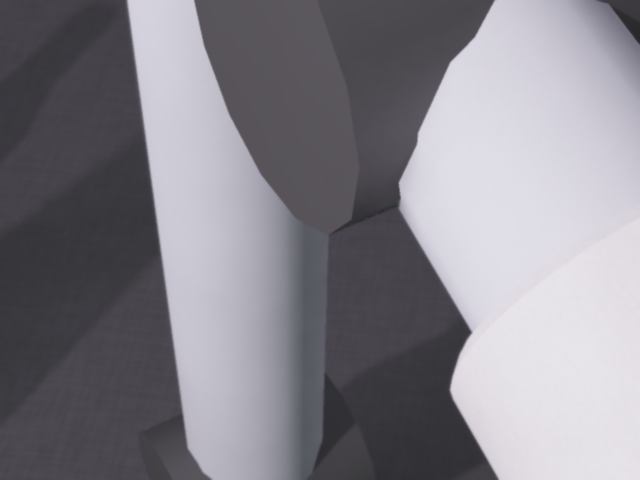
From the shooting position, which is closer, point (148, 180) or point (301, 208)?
point (301, 208)

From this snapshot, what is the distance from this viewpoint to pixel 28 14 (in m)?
0.962

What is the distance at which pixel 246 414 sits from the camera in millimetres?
434

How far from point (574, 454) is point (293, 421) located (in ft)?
0.883

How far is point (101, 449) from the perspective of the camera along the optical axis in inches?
26.35

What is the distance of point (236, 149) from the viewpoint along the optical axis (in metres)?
0.330

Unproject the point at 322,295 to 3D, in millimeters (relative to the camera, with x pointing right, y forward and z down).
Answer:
(1, 413, 19)

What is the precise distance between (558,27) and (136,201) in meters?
0.616

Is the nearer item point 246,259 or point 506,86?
point 506,86

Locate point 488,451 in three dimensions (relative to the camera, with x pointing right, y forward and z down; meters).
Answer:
(0.028, 0.208, 0.036)

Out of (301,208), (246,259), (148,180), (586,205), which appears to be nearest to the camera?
(586,205)

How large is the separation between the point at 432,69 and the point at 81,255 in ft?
1.929

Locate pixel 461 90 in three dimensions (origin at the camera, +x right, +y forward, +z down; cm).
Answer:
(2.4, 21.2, -2.6)

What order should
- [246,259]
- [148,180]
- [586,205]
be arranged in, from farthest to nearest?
[148,180] > [246,259] > [586,205]

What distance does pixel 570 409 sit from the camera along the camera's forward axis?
0.607ft

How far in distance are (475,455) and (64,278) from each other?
0.277 m

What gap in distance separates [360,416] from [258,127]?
1.448ft

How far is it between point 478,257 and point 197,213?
157 mm

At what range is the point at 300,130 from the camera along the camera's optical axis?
233 millimetres

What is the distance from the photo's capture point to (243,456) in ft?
1.500

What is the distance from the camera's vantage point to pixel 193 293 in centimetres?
38.7

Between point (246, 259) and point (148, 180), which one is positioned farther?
point (148, 180)

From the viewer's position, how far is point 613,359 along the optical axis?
0.594 feet
